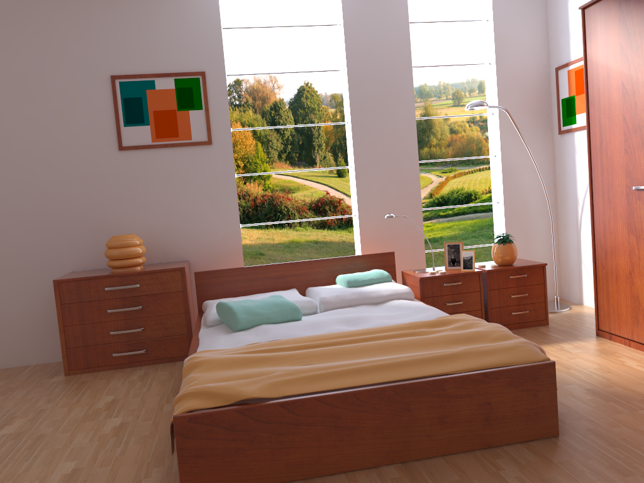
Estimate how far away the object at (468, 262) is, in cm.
371.0
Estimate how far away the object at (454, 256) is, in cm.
380.3
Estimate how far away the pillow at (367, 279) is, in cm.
377.6
